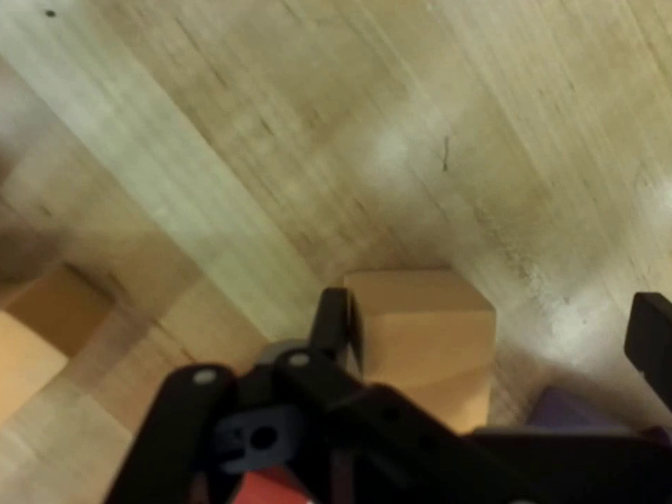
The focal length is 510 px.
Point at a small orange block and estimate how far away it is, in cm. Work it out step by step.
Pixel: (427, 350)
Endpoints: (363, 352), (492, 350)
Size in pixels = √((492 − 363)² + (352 − 350)²) = 129 px
Physical size ≈ 3.6 cm
Distance = focal length × physical size ÷ size in pixels = 510 × 3.6 ÷ 129 = 14.2 cm
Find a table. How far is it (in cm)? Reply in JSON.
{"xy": [366, 153], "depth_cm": 15.8}
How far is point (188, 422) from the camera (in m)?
0.093
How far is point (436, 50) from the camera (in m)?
0.155
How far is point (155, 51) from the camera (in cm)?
13.9
